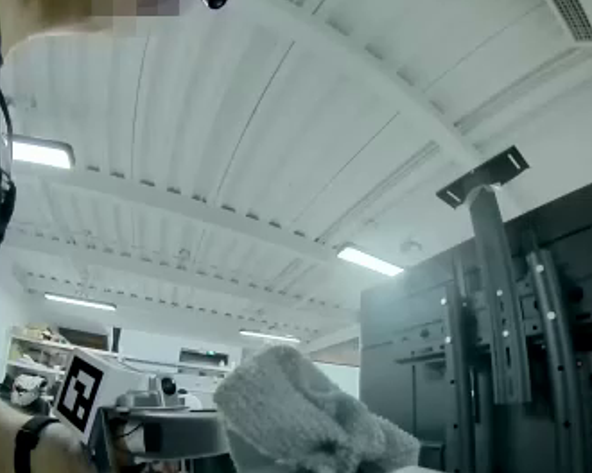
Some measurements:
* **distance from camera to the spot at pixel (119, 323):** 467 centimeters
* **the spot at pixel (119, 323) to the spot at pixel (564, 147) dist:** 656 centimeters
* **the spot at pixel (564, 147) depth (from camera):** 144 centimeters
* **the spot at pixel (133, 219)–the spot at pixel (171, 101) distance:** 154 centimeters
